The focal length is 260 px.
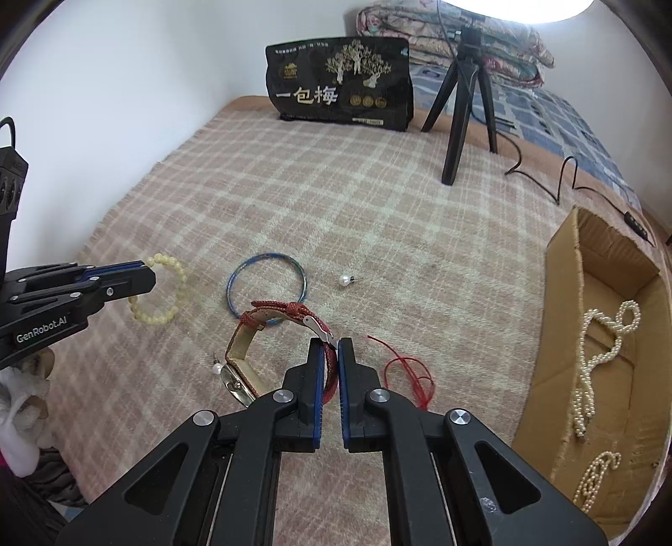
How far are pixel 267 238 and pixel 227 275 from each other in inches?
2.04

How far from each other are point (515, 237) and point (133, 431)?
0.405 m

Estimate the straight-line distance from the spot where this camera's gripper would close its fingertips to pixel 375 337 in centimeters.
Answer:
5.6

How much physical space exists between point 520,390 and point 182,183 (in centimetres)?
45.3

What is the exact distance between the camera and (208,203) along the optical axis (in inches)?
10.96

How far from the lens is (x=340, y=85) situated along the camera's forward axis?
302 millimetres

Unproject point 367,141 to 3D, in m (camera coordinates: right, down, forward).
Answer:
(0.051, -0.187, 0.314)

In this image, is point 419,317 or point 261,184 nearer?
point 419,317

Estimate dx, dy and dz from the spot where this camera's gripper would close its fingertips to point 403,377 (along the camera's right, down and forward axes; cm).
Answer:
(4.7, 2.9, 2.9)

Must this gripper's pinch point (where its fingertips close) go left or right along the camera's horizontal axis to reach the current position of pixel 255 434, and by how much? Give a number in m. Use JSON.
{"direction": "left", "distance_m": 0.022}

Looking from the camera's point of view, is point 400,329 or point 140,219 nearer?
point 400,329

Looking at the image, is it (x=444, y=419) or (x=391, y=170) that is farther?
(x=391, y=170)

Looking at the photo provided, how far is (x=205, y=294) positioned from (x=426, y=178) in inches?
10.23

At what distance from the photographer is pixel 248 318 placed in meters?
0.125

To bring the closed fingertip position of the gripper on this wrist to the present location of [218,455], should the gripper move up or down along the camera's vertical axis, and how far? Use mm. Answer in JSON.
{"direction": "down", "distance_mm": 17}

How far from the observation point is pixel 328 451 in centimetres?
13.9

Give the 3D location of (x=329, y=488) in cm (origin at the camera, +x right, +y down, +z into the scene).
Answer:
(-0.1, 13.3, 12.5)

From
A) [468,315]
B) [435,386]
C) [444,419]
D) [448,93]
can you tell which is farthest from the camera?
[448,93]

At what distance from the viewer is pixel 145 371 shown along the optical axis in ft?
0.583

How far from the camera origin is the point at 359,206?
0.810ft

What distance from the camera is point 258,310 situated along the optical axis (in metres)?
0.124

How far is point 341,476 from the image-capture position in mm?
129

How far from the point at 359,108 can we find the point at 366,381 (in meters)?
0.370

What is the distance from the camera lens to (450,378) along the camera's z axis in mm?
153

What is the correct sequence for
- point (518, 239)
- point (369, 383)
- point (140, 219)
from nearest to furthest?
point (369, 383)
point (518, 239)
point (140, 219)

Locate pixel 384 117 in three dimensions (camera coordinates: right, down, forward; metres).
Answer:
(0.079, -0.234, 0.316)

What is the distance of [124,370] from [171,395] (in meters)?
0.072
